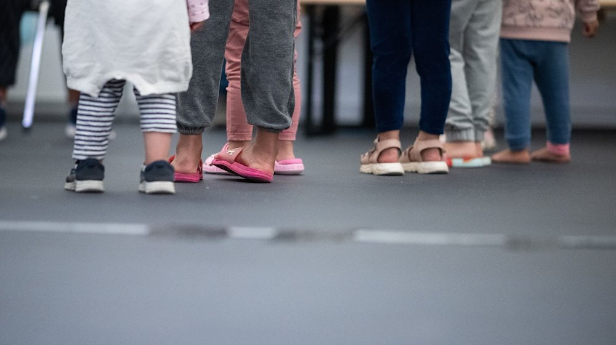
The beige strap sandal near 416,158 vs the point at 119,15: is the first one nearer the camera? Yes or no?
No

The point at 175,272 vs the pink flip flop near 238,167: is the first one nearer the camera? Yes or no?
Yes

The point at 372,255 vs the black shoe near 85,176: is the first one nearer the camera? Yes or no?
Yes

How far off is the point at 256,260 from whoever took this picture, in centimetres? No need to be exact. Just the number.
224

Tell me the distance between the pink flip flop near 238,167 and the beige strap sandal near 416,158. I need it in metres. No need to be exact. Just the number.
0.59

